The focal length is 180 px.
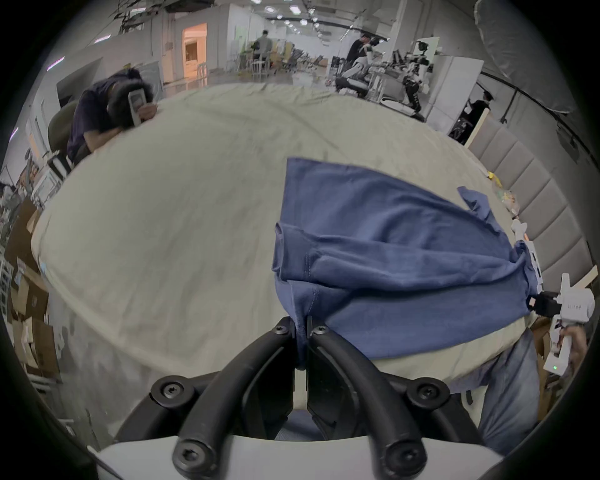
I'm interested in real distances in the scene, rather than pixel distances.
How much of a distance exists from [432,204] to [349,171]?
0.543ft

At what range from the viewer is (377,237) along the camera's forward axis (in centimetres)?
20.4

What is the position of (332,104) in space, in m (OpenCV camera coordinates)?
(0.119, -0.509, 0.532)

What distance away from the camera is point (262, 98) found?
489 millimetres

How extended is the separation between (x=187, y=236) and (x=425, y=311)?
285 mm

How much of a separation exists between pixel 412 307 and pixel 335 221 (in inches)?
5.38

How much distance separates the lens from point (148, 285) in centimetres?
13.8

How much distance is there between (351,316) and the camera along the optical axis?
0.492 ft

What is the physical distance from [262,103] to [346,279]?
0.569m

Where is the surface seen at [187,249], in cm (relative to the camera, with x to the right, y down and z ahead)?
(-12.1, 1.0, 16.7)

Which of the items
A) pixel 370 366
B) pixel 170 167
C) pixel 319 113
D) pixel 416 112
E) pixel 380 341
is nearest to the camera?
pixel 370 366

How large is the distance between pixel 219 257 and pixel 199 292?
0.041 metres

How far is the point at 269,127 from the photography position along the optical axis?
341 millimetres

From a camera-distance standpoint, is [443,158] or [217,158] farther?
[443,158]

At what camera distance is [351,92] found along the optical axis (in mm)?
2373

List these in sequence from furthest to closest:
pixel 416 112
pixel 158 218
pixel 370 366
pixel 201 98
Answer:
pixel 416 112 → pixel 201 98 → pixel 158 218 → pixel 370 366

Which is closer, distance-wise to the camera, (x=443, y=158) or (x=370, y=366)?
(x=370, y=366)

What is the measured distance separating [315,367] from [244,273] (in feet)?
0.368

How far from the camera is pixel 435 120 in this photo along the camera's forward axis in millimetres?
2023

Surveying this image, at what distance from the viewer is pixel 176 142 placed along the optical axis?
28.8 centimetres

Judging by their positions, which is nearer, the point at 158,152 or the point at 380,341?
the point at 380,341

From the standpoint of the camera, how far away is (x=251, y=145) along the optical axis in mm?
288

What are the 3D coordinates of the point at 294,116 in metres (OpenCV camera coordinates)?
(-0.016, -0.331, 0.398)
